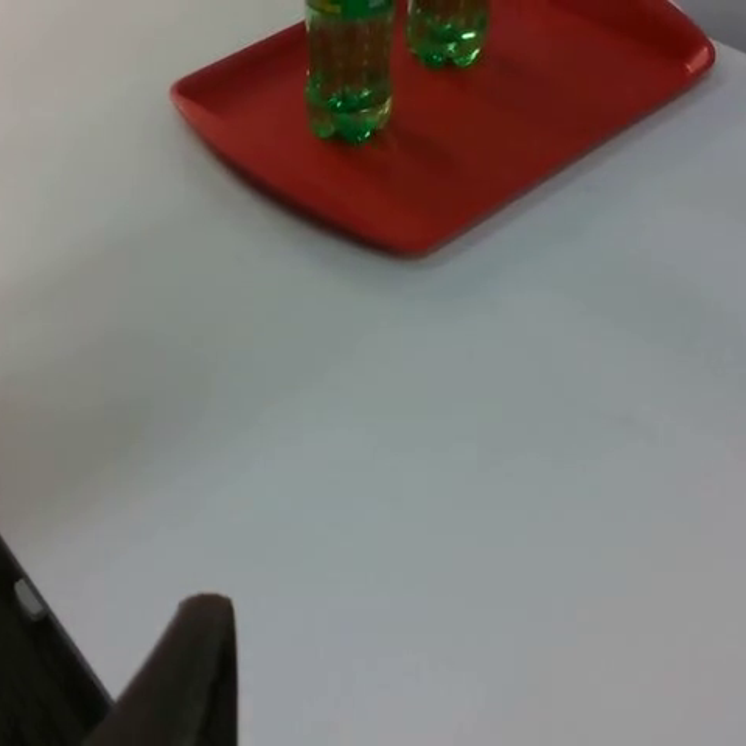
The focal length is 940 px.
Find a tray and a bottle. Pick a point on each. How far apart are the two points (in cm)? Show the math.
Tray: pixel (569, 70), depth ≈ 72.8 cm
Bottle: pixel (348, 84), depth ≈ 64.8 cm
Gap in the image plane ≈ 17.8 cm
Depth gap = 72.8 - 64.8 = 8.0 cm
Total distance = √(gap in the image plane² + depth gap²) = √(17.8² + 8.0²) = 19.5 cm
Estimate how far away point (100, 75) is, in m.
0.75
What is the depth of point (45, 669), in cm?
124.8
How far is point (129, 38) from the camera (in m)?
0.79
